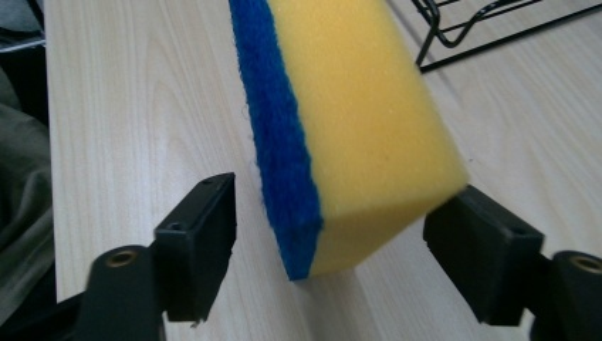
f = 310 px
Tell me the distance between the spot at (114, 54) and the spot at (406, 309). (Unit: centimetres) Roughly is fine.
My estimate is 23 centimetres.
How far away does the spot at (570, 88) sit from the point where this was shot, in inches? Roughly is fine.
It's about 7 inches away.
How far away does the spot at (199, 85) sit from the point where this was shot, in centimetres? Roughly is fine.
About 20 centimetres.
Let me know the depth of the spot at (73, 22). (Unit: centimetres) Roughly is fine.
The depth is 22 centimetres.
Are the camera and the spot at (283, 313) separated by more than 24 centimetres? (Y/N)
N.
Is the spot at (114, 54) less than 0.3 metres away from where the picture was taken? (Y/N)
Y.
